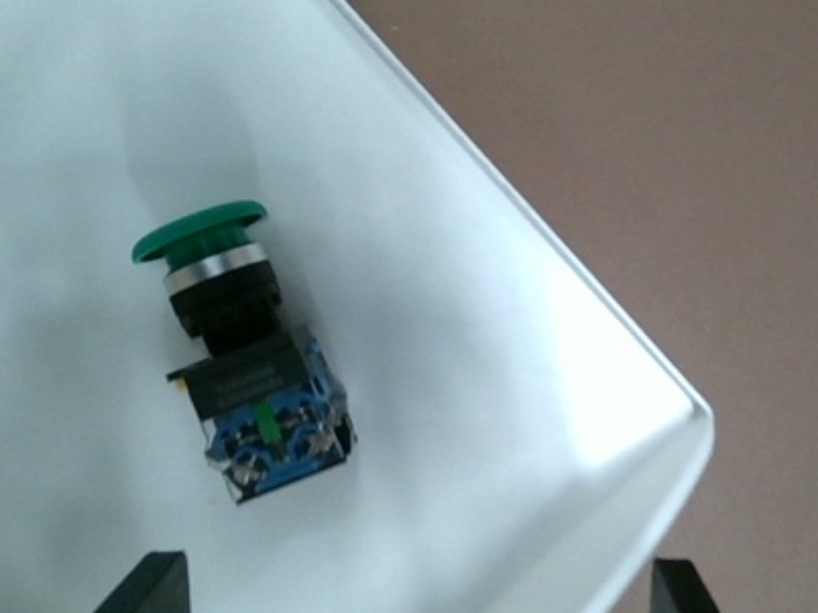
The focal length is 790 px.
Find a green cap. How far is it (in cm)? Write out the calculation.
Pixel: (192, 237)
Endpoints: (133, 260), (265, 211)
Size in the image = √((265 − 133)² + (260 − 211)²) = 141 px
Actual size ≈ 3.8 cm
Distance = focal length × actual size / size in the image = 790 × 3.8 / 141 = 21.3 cm
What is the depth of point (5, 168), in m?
0.251
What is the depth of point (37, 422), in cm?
25.1
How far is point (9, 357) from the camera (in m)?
0.251
